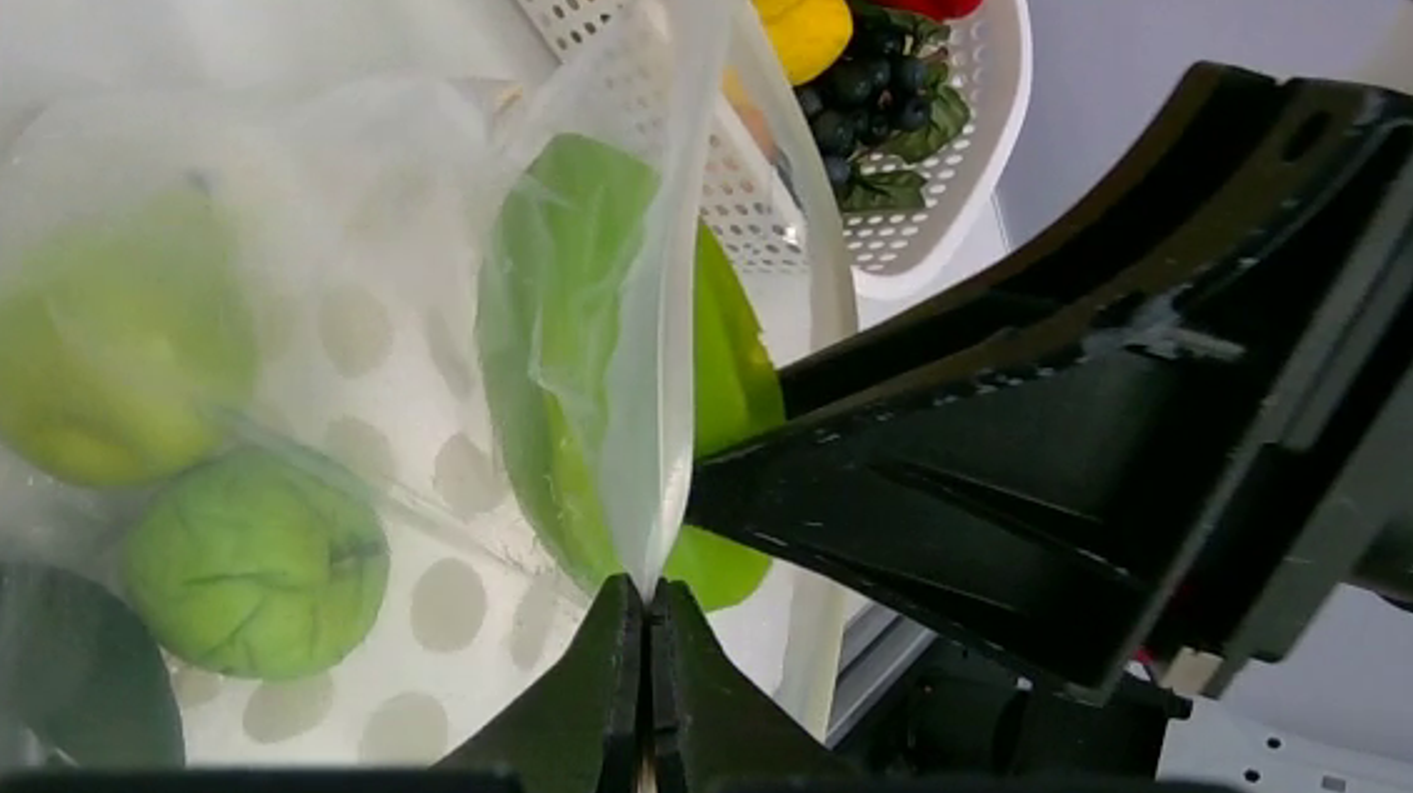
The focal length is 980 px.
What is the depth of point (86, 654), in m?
0.290
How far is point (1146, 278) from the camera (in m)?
0.150
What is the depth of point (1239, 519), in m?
0.160
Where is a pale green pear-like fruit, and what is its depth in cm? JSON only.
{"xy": [103, 358], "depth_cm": 28.6}
